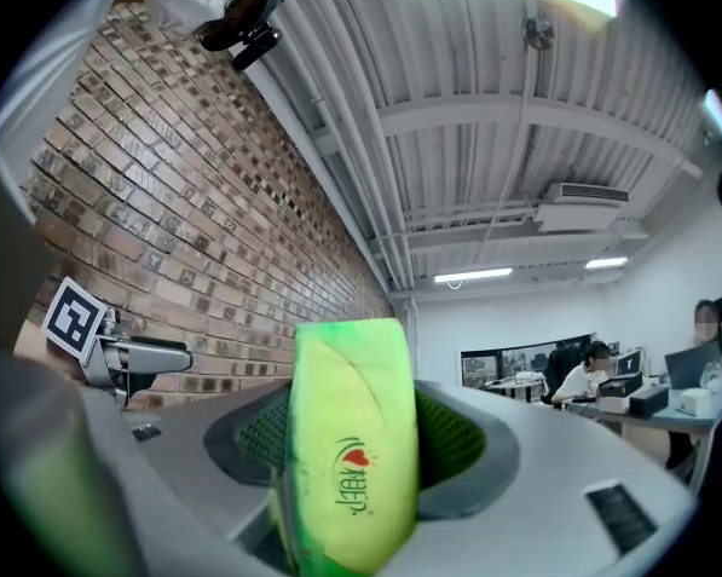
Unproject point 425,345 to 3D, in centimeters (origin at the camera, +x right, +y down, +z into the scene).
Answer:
(132.3, 116.8, 355.7)

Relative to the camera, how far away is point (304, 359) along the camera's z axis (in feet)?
0.294

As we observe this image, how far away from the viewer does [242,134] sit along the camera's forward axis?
0.574 meters

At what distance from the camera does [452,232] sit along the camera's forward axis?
2287 millimetres

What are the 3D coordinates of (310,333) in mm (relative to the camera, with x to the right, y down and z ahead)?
(-28, 25, 96)

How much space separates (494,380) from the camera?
2988 millimetres

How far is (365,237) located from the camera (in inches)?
106.69

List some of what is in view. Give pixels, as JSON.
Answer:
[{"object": "pack", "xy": [348, 456]}]

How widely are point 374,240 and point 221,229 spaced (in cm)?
235.5

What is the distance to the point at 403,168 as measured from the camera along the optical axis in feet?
5.409

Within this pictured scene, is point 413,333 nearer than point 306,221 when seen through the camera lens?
No

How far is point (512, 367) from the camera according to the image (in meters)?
2.906

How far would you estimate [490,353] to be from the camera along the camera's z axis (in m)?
3.158

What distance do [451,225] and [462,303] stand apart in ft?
6.528

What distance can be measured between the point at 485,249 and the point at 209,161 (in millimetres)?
3297

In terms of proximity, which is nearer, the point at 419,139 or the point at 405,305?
the point at 419,139

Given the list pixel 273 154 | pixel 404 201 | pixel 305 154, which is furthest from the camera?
pixel 404 201

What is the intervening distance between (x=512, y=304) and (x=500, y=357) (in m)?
1.110
